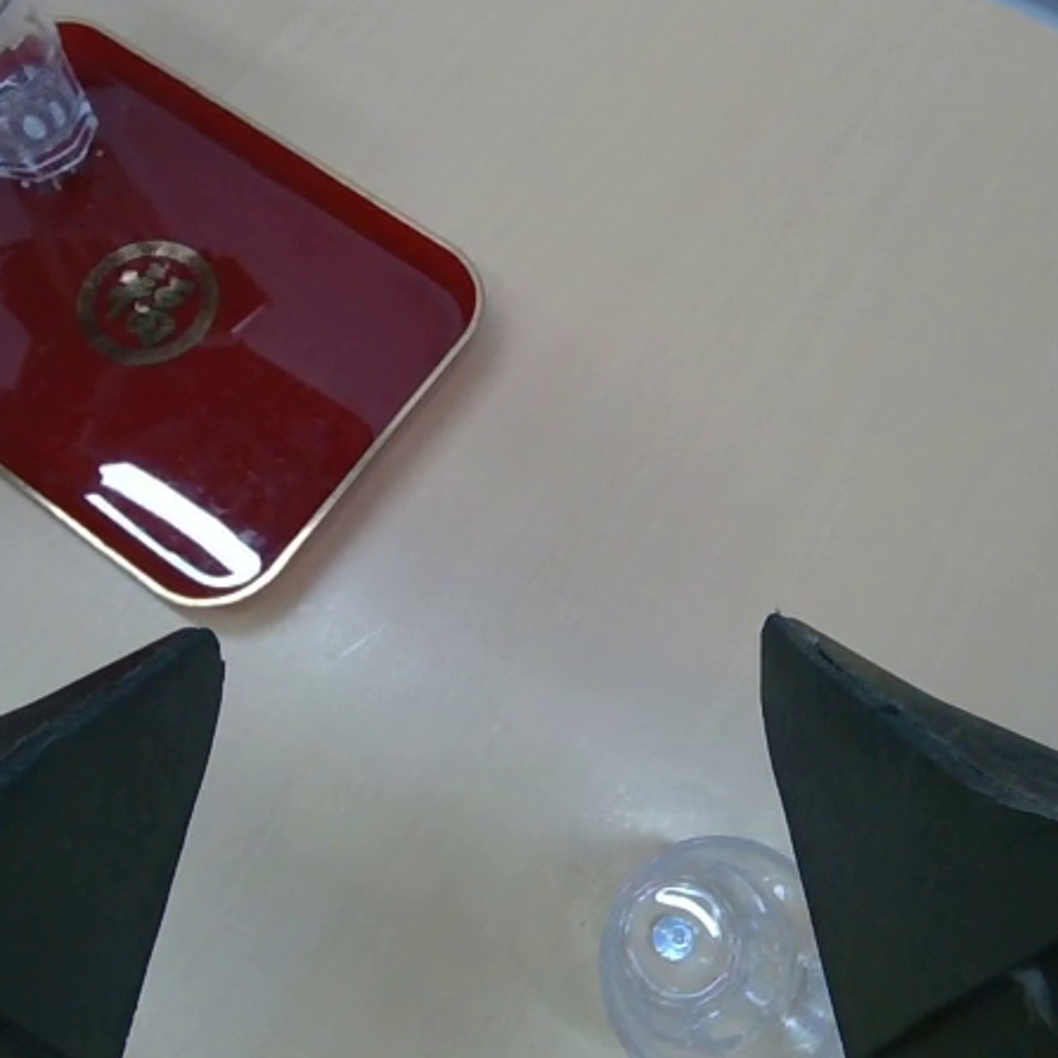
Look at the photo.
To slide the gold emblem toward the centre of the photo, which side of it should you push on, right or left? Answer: left
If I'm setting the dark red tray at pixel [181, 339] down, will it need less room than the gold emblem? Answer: no
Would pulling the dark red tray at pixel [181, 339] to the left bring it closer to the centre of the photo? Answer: no
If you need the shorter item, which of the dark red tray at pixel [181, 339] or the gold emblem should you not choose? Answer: the dark red tray
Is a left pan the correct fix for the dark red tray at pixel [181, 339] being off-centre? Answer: yes
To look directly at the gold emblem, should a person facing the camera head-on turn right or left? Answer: right
